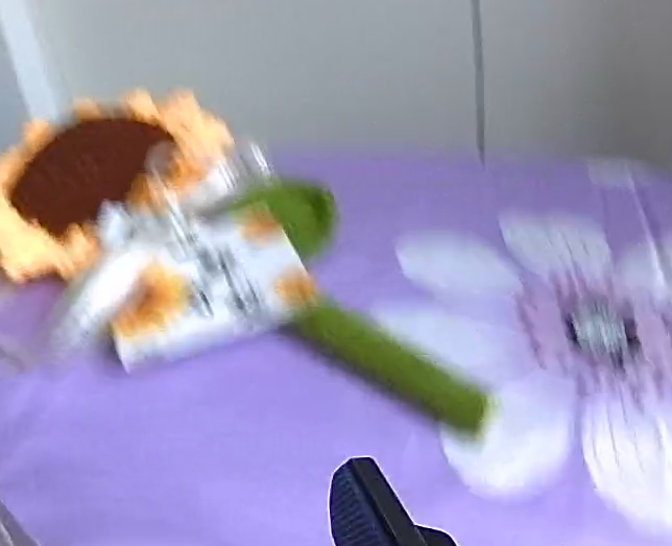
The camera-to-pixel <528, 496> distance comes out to 10.1 in.
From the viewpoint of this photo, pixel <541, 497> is 10.0 in away.
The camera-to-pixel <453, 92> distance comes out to 27.3 in.
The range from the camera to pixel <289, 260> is 13.9 in.
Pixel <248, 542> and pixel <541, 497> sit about 4.9 in from each other.
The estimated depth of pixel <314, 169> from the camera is 20.4 in.
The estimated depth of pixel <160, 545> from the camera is 9.5 in.
